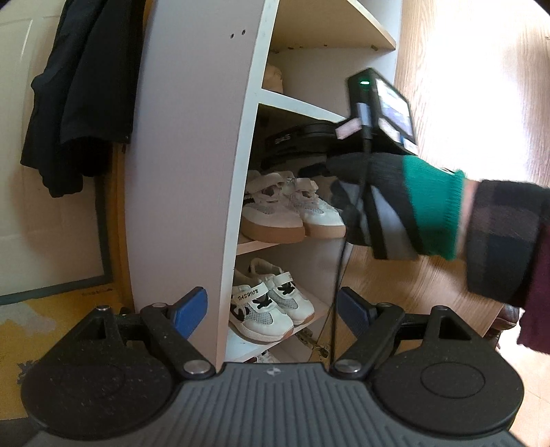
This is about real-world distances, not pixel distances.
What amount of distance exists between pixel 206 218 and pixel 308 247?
0.29m

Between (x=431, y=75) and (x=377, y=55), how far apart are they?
98 mm

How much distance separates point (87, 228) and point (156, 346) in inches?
33.72

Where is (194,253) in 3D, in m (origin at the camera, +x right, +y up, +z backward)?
(-0.091, -0.029, -0.285)

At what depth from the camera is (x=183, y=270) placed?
318 millimetres

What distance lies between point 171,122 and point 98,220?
24.82 inches

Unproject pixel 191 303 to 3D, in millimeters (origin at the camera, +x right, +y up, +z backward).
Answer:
(-38, -35, -112)

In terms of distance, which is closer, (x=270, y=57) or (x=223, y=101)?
(x=223, y=101)

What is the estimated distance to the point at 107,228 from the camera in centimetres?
74.0

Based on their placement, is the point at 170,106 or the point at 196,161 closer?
the point at 196,161

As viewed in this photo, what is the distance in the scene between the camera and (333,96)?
1.327 feet

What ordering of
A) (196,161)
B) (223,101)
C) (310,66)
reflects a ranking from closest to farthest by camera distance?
(223,101)
(196,161)
(310,66)

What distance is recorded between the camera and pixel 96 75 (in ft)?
1.04

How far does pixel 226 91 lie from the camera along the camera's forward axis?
0.640 ft

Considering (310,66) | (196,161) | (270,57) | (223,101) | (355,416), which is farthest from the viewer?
(270,57)

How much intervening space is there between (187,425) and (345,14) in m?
0.41

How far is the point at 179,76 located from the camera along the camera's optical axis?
0.852 feet

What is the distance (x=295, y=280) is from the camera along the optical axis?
539 millimetres

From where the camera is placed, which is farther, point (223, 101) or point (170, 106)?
point (170, 106)

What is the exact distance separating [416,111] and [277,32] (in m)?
0.28

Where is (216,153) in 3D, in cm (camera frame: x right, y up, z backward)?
(-5.1, 6.5, -21.8)

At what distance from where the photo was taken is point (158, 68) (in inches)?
12.43

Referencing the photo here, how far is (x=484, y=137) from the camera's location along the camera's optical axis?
0.815ft
